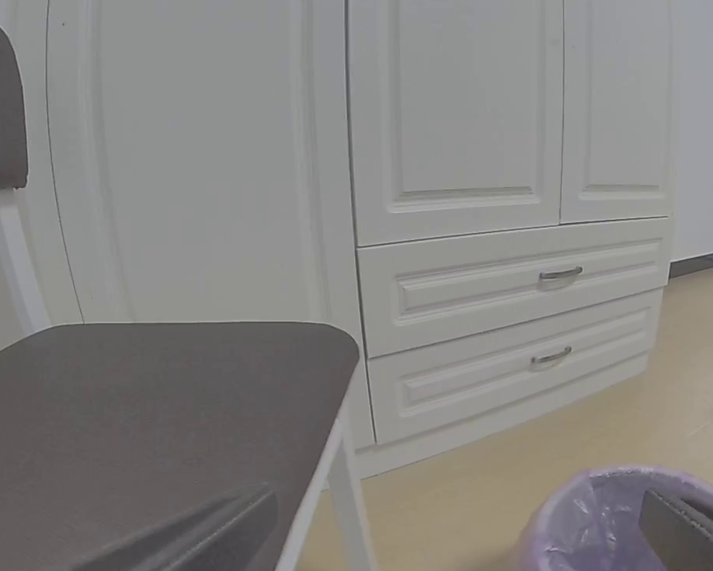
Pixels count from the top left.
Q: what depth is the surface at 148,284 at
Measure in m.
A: Seen from the camera, the surface at 148,284 lies at a depth of 0.542 m.
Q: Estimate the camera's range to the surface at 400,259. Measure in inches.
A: The camera is separated from the surface at 400,259 by 24.7 in.
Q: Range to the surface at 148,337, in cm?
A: The surface at 148,337 appears at a camera distance of 35.2 cm.
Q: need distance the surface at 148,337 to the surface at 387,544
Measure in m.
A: The segment joining the surface at 148,337 and the surface at 387,544 has a length of 0.490 m.
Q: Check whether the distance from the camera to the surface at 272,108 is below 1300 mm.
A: Yes
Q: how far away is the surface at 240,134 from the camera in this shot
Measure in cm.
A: The surface at 240,134 lies at roughly 52.3 cm from the camera.
